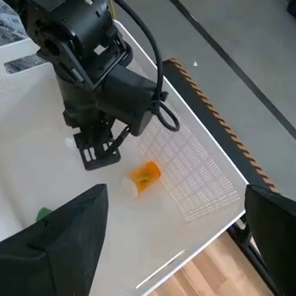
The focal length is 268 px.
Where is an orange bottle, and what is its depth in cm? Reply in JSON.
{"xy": [146, 178], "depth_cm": 52.9}
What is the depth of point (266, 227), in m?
0.089
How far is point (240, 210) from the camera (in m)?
0.342
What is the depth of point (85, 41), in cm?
26.1
